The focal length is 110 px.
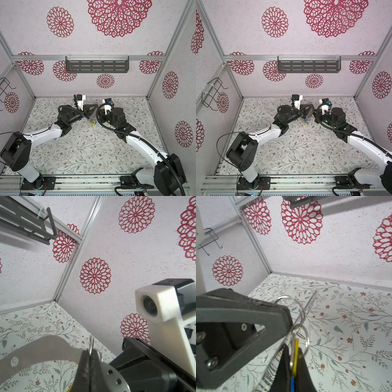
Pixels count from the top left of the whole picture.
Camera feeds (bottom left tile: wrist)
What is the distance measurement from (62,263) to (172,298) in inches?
26.03

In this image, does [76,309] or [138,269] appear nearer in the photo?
[138,269]

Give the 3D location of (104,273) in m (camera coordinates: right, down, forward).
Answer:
(0.037, -0.115, 0.669)

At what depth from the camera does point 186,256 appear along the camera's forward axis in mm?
528

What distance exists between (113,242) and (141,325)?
466 millimetres

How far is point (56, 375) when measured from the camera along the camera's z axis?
14.35 inches

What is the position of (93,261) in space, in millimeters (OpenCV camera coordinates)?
(-36, -194, 686)

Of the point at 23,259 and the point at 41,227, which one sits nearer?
the point at 41,227

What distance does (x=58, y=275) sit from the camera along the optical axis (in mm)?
701

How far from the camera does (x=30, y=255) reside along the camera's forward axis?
46.5 cm

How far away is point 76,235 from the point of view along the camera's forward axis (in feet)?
1.946

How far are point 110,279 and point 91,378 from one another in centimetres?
61.3

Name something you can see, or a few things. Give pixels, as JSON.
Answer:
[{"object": "keyring", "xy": [43, 352]}, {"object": "small silver ring", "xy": [90, 345]}]

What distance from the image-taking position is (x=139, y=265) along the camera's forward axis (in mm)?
598

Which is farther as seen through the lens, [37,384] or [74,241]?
[74,241]

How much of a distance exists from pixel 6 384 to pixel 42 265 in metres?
0.456

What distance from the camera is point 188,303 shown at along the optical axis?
109 millimetres

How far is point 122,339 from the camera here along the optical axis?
0.667 m
